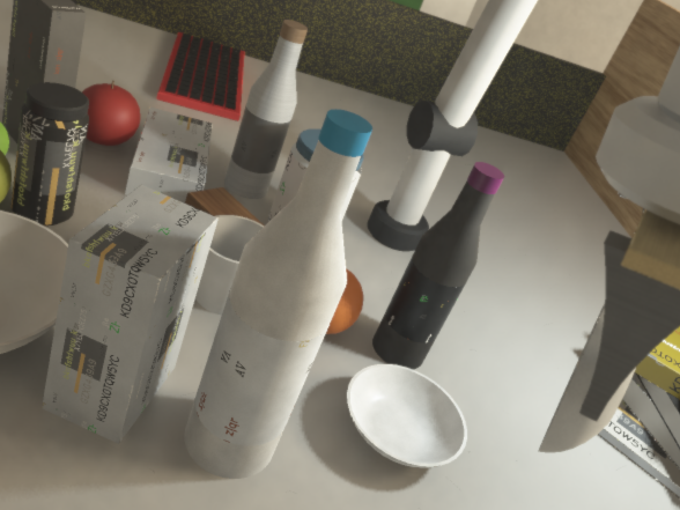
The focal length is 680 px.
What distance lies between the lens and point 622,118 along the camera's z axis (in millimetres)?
221

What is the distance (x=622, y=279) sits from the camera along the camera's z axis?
0.205m

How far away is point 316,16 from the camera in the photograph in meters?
1.292

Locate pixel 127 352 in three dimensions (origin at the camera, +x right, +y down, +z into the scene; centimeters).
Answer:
(-15.0, 6.8, 48.3)

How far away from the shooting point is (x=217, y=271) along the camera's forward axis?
25.65 inches

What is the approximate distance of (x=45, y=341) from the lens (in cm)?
58.9

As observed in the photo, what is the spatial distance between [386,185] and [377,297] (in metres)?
0.303

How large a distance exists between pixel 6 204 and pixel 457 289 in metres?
0.481

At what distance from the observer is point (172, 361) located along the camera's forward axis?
1.948 ft

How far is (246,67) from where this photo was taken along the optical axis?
1.275 meters

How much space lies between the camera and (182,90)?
1053 millimetres

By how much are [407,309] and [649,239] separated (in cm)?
48.9

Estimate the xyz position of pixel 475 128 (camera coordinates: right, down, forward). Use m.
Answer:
(0.170, -0.158, 0.838)

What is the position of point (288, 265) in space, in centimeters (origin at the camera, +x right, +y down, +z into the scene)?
(-3.3, 0.7, 43.9)

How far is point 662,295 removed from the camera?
201mm

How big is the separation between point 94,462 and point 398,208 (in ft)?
1.672
